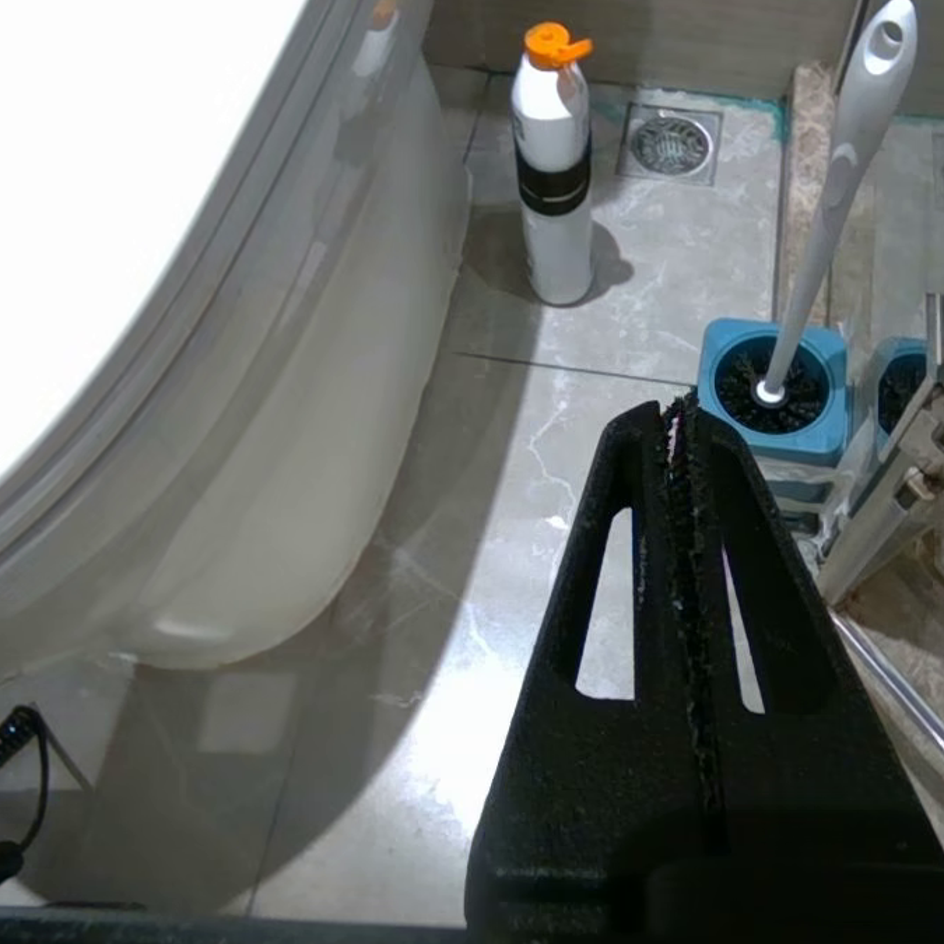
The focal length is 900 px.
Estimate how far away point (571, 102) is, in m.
0.635
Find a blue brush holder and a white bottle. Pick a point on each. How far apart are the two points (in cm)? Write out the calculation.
Blue brush holder: at (776, 400), depth: about 60.8 cm
White bottle: at (555, 182), depth: about 68.2 cm
Gap across the image: about 22.9 cm
Depth gap = 68.2 - 60.8 = 7.4 cm
Distance = sqrt(gap across the image^2 + depth gap^2) = sqrt(22.9^2 + 7.4^2) = 24.1 cm
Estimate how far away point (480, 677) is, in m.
0.699
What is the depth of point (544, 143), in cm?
64.9
